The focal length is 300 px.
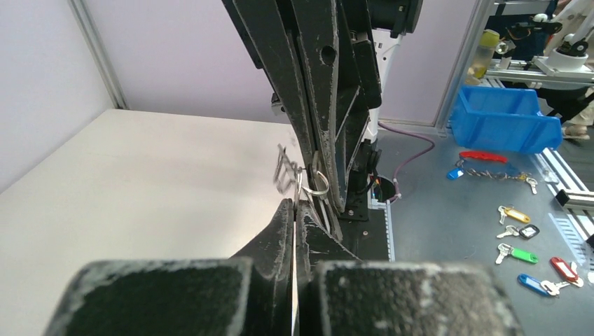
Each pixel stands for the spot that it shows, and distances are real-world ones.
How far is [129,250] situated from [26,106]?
0.47 meters

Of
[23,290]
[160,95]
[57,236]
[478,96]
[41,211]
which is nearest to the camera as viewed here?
[23,290]

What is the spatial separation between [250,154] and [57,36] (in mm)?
583

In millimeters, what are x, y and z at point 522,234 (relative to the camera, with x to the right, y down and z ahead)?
(444, 129, 589)

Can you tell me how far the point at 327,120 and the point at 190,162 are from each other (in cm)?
67.7

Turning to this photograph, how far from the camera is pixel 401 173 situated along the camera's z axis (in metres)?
0.73

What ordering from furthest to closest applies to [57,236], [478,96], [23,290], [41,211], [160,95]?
[160,95] → [478,96] → [41,211] → [57,236] → [23,290]

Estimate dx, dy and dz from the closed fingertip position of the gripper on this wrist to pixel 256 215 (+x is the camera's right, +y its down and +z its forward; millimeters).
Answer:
(-86, 81, 484)

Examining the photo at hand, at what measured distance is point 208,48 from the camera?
0.85 m

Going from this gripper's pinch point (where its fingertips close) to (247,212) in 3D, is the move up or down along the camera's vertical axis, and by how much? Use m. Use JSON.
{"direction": "down", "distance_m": 0.074}

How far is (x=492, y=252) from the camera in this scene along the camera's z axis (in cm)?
56.1

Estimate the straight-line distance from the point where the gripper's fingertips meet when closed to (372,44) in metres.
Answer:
0.10

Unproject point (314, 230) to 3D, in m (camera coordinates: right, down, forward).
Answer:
(0.005, 0.021, 0.101)

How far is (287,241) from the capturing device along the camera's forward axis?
9.2 cm

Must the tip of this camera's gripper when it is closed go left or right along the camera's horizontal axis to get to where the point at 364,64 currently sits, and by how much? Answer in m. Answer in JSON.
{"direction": "right", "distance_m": 0.041}

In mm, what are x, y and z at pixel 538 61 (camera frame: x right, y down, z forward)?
(930, -418, 1155)

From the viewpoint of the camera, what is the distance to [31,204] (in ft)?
2.13

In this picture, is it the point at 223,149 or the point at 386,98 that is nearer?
the point at 223,149

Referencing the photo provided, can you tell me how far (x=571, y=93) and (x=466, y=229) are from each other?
102.0 cm

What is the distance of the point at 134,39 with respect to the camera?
864mm

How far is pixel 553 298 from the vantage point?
0.49 m

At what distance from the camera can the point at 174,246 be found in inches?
22.60

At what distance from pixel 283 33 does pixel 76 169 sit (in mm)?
814

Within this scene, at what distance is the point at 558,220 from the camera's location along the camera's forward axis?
2.033 ft

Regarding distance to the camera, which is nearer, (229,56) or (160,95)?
(229,56)

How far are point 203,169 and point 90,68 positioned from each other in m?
0.50

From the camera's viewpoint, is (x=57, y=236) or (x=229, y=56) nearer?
(x=57, y=236)
